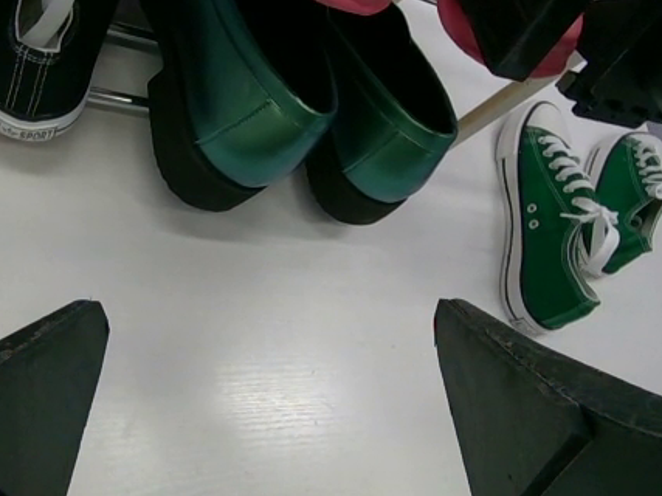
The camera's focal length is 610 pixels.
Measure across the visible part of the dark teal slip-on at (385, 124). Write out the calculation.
Real size ≈ 15.1 cm
Edges: (371, 224), (401, 14)
Apparent size = √((401 − 371)² + (224 − 14)²) = 212 px
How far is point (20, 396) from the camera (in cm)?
10.5
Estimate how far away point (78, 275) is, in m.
0.37
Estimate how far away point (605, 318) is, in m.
0.63
